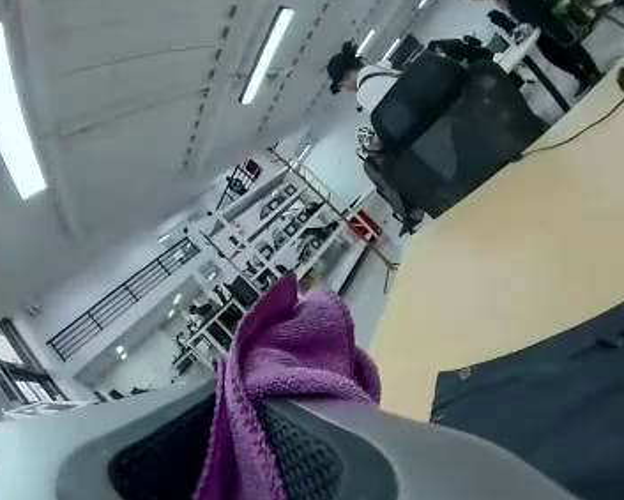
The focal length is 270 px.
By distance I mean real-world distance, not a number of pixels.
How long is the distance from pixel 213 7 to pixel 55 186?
213.0 centimetres

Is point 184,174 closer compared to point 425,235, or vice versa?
point 425,235

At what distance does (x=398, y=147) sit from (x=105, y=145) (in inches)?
99.61

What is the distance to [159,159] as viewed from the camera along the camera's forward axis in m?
2.880

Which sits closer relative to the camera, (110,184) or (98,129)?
(98,129)

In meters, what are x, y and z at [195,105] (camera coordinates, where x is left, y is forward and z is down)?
(1.263, 2.685, -1.711)

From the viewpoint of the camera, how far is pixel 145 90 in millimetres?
1929

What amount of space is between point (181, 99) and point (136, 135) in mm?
617

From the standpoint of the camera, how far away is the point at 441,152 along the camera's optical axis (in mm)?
851

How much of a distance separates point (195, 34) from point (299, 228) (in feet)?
8.742

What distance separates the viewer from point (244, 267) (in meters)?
3.497

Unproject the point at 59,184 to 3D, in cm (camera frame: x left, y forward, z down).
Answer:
(208.5, 158.8, -59.6)

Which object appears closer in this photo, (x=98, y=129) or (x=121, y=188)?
(x=98, y=129)

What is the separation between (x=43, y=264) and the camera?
6.692 ft

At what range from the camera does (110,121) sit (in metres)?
1.806

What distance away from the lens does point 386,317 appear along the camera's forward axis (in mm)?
663

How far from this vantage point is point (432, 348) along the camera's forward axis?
0.453 metres

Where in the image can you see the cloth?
(248, 444)
